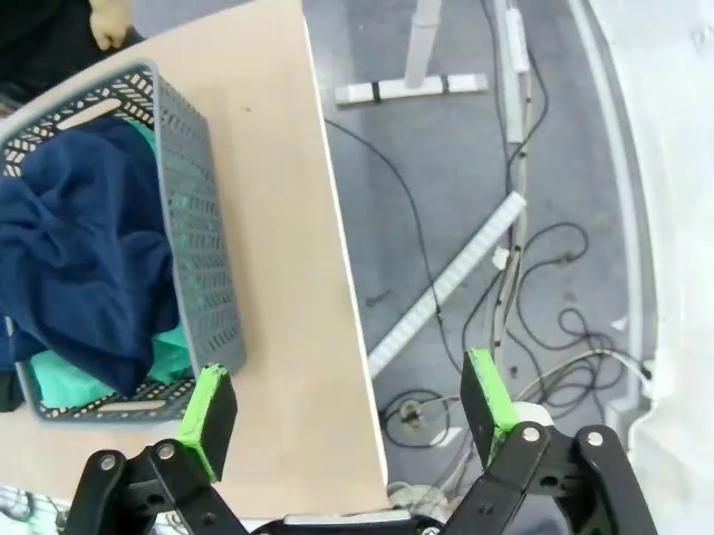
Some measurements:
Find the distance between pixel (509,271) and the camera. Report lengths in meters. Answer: 1.260
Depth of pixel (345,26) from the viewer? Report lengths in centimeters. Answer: 124.6
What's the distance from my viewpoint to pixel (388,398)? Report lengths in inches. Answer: 52.3
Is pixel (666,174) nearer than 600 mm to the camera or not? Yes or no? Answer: No.
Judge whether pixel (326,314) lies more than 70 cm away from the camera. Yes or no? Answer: No.
